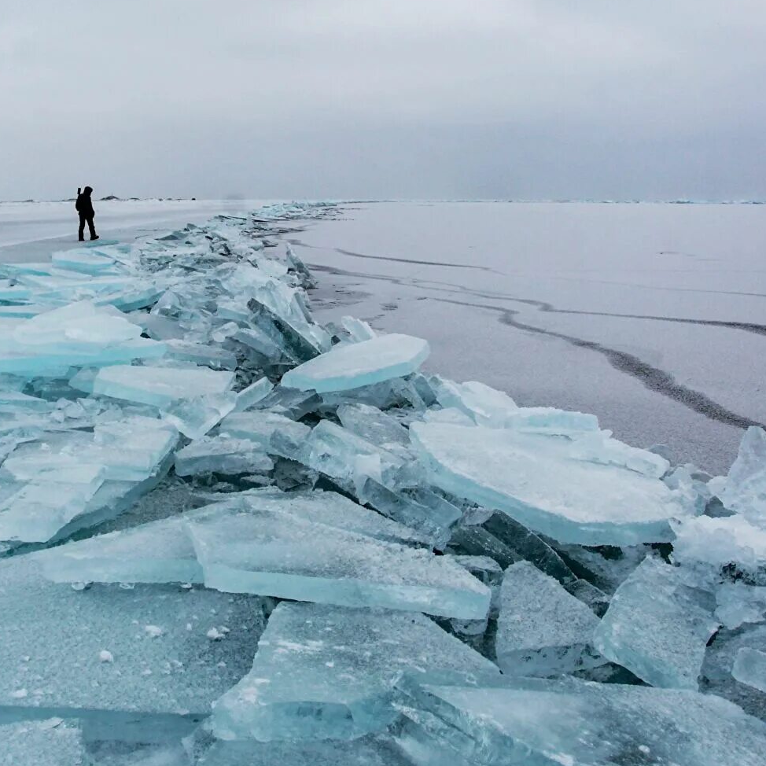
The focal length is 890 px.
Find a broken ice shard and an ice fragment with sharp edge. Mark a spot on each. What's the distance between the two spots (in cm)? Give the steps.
Broken ice shard: at (57, 647), depth ≈ 239.6 cm
Ice fragment with sharp edge: at (335, 671), depth ≈ 221.0 cm
Offset in the image plane ≈ 74.7 cm
Depth offset = 239.6 - 221.0 = 18.6 cm
Total distance = sqrt(offset in the image plane^2 + depth offset^2) = sqrt(74.7^2 + 18.6^2) = 77.0 cm
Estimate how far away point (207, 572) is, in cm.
262.5
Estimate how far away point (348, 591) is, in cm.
254.9
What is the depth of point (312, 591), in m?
2.566
